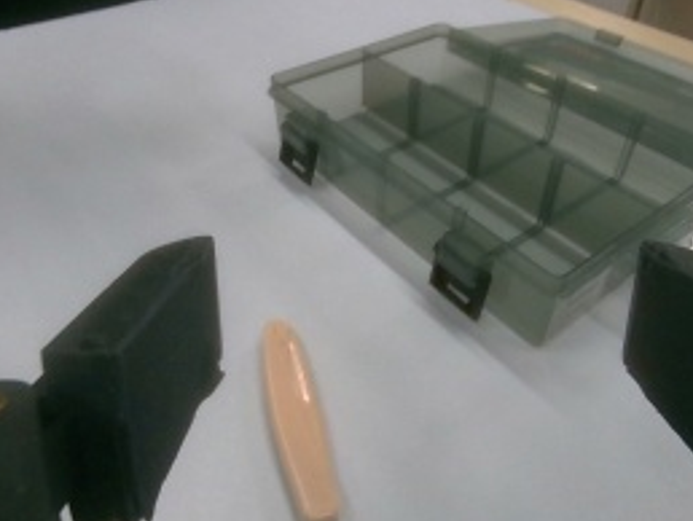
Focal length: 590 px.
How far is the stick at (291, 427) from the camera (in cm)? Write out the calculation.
Physical size: about 1.8 cm
Edges: (272, 433), (323, 419)
Apparent size = sqrt((323 - 272)^2 + (433 - 419)^2) = 53 px
Distance from the camera = focal length * physical size / apparent size = 590 * 1.8 / 53 = 20.0 cm
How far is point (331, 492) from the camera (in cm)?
18.4
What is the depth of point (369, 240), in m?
0.279
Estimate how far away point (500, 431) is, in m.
0.204
